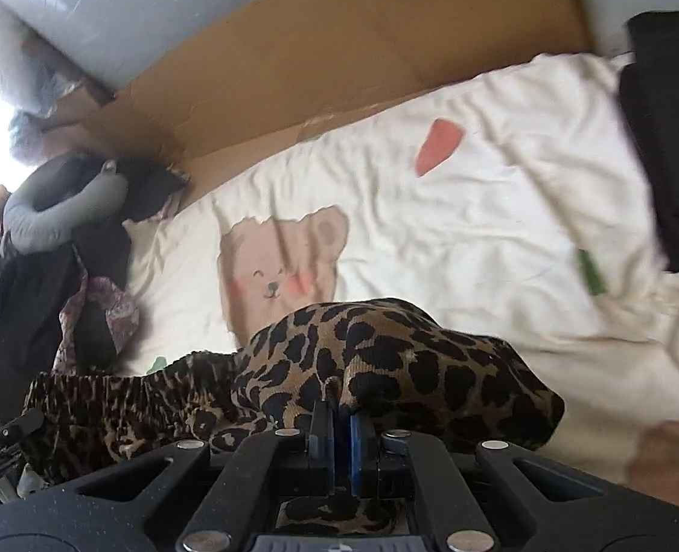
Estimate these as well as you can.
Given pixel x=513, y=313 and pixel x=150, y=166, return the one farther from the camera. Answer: pixel x=150, y=166
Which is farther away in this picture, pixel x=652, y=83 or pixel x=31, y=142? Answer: pixel x=31, y=142
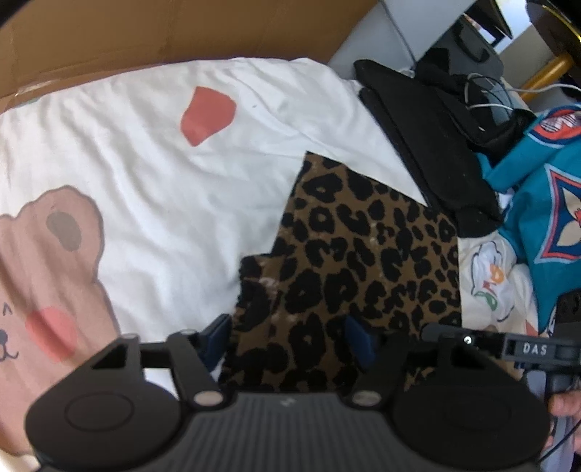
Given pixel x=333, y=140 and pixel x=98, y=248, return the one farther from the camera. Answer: pixel x=333, y=140
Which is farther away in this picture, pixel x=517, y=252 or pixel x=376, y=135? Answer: pixel x=517, y=252
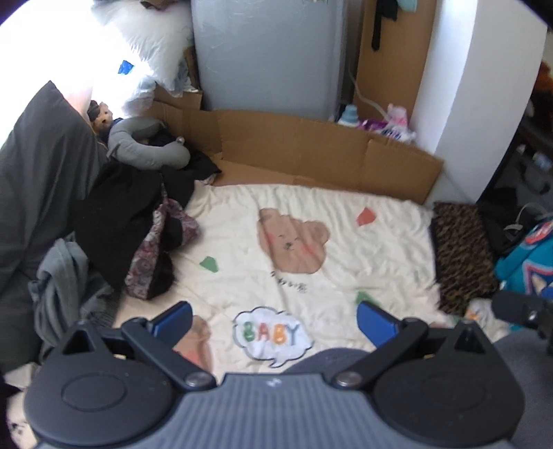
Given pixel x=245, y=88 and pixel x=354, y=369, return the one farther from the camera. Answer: pixel x=245, y=88
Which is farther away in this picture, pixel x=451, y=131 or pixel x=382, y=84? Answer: pixel x=382, y=84
